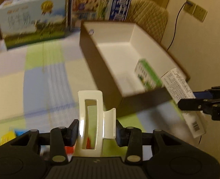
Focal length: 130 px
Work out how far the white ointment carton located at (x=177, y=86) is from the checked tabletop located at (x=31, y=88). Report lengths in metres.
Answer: Approximately 0.373 metres.
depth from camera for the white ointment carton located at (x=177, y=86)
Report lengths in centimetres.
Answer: Somewhere near 19.5 centimetres.
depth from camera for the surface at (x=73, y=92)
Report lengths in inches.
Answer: 14.1 inches from the camera.
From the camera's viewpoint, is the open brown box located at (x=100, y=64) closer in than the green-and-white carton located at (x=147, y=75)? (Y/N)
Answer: Y.
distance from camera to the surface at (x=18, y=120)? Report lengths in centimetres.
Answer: Estimated at 26.4 centimetres.
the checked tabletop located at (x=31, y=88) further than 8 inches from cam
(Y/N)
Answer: Y.
